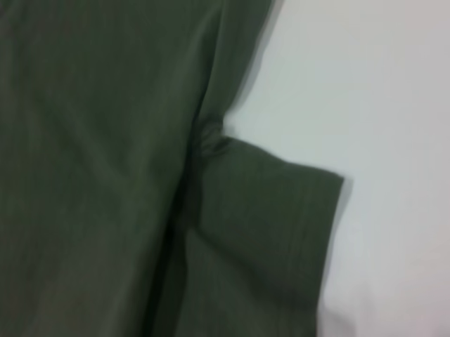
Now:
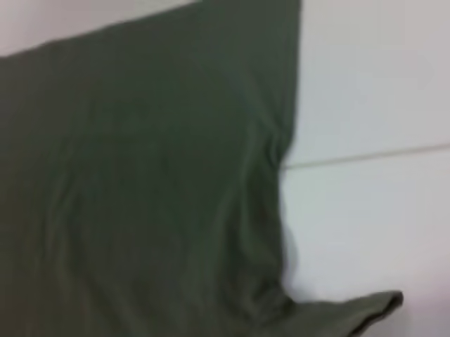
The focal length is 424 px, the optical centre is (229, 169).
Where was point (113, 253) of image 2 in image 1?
[66, 71]
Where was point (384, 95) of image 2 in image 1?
out of view
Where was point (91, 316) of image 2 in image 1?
[40, 136]
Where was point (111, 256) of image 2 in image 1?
[64, 74]
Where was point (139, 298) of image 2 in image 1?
[96, 120]
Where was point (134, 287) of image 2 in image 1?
[91, 108]
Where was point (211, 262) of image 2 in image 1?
[183, 85]
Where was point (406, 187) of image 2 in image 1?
[418, 16]
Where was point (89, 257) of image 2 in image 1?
[37, 74]
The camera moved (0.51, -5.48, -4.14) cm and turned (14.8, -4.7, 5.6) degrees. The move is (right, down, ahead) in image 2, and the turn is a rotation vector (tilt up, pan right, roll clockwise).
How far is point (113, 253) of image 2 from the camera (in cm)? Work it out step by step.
Match in image 1: (66, 71)
Lens distortion: small
Without the rotation = (66, 71) rotated by (-14.8, 4.7, -5.6) degrees = (105, 197)
Parallax in y = 197 - 253 = -56 px
Pixels from centre = 197 - 169 = 28 px
Depth = (focal length · move down - pixels from centre · move ahead) / parallax = (424 · (-5.48) - 28 · (-4.14)) / (-56) = (-2323.52 - (-115.92)) / (-56) = -2207.6 / (-56) = 39.4 cm
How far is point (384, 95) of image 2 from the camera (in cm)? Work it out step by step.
Match in image 1: out of view, so can't triangulate
Depth by eye ≈ 40.1 cm
